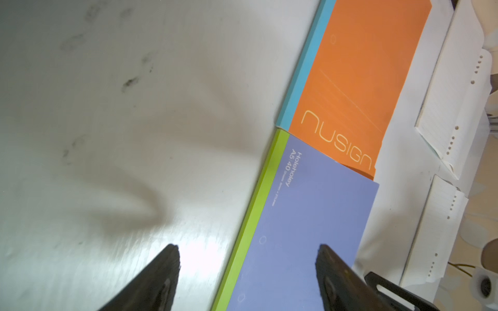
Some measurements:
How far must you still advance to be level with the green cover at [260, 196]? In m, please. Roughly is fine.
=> 0.05
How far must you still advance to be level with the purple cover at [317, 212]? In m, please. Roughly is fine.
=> 0.07
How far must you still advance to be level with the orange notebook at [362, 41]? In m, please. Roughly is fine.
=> 0.13
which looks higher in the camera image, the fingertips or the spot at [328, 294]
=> The fingertips.
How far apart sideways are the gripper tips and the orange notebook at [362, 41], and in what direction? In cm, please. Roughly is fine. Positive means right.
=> +11
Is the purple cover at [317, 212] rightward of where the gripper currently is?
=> Yep.
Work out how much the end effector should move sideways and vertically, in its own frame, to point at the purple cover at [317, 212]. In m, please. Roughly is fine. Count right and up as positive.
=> (+0.07, -0.04)
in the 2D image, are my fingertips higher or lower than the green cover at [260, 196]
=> Lower.
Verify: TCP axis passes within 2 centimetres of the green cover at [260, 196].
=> Yep.
